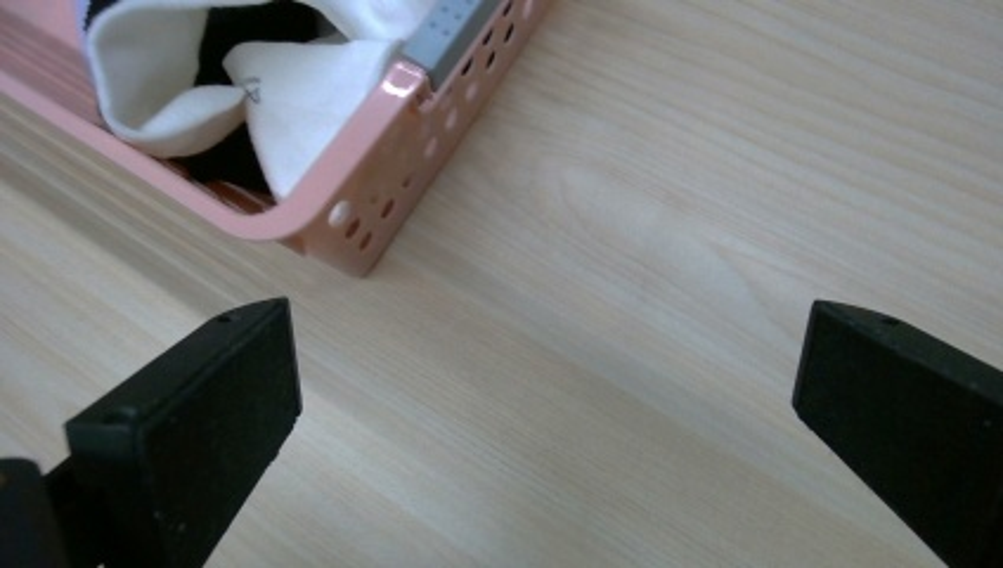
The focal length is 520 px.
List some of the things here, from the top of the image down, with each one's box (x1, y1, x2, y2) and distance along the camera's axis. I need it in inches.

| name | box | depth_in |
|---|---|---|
| pink plastic basket | [0, 0, 549, 275] | 6.7 |
| white sock | [88, 0, 244, 159] | 7.8 |
| white sock | [225, 40, 395, 199] | 7.4 |

